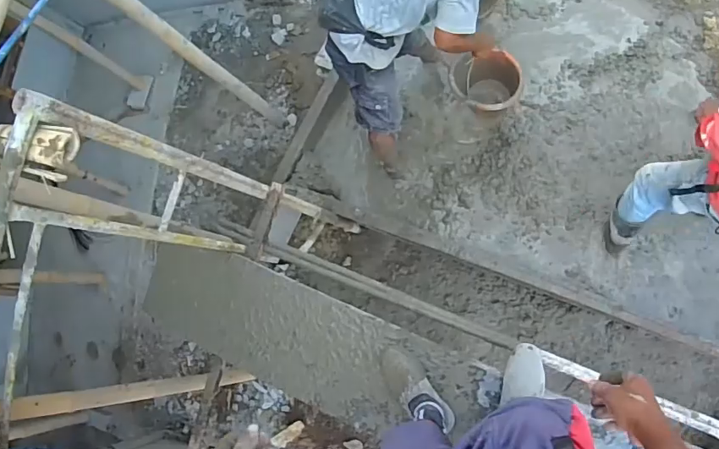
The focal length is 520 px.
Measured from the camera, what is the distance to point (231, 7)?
2826 mm

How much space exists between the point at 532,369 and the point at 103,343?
2555mm

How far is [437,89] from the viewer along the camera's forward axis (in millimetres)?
2318

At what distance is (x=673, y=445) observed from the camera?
0.454 meters

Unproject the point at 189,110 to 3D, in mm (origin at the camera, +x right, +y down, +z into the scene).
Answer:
(-975, -660, 2829)

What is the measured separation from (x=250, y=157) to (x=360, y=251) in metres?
0.806

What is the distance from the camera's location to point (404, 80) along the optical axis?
7.611ft

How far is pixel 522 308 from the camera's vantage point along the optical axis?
2152 millimetres

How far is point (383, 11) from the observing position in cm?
149.4

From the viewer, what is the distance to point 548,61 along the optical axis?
7.038 ft

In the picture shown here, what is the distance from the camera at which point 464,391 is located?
1284 mm

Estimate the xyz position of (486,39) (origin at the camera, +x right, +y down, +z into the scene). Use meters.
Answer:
(0.427, -0.640, 1.671)

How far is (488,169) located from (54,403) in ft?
5.939

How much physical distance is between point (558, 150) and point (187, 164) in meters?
1.508

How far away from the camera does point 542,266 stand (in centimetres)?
192.5

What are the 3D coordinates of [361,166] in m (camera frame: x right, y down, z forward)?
(0.010, -0.248, 2.206)
